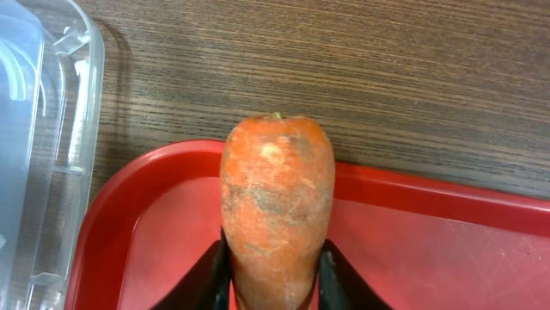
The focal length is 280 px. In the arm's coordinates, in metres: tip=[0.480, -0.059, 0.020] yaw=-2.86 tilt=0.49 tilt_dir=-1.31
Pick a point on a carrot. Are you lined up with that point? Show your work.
Carrot: pixel (278, 160)
Where the gripper would land: (272, 254)
Offset right in the image ≈ 0.001 m
Offset up in the image ≈ 0.032 m
Image right, in the arm's axes = (cos(yaw), sin(yaw)) = (cos(-2.86), sin(-2.86)) = (-0.961, -0.278)
Image up, in the arm's axes = (-sin(yaw), cos(yaw)) = (0.278, -0.961)
Move = offset right * image right + offset up * image up = 0.001 * (-0.961, -0.278) + 0.032 * (0.278, -0.961) = (0.008, -0.031) m
Target = tip + move = (0.480, -0.059) + (0.008, -0.031) = (0.488, -0.090) m
Length of the move = sqrt(0.008^2 + (-0.031)^2) = 0.032 m
Lined up (within 0.02 m)? 0.032 >= 0.02, so no
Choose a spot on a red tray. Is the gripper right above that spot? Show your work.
Red tray: pixel (443, 242)
Where the gripper would land: (272, 254)
Offset right in the image ≈ 0.079 m
Offset up in the image ≈ -0.003 m
Image right, in the arm's axes = (cos(yaw), sin(yaw)) = (cos(-2.86), sin(-2.86)) = (-0.961, -0.278)
Image up, in the arm's axes = (-sin(yaw), cos(yaw)) = (0.278, -0.961)
Move = offset right * image right + offset up * image up = 0.079 * (-0.961, -0.278) + (-0.003) * (0.278, -0.961) = (-0.077, -0.019) m
Target = tip + move = (0.480, -0.059) + (-0.077, -0.019) = (0.403, -0.078) m
Length of the move = sqrt((-0.077)^2 + (-0.019)^2) = 0.079 m
Lined up (within 0.02 m)? 0.079 >= 0.02, so no
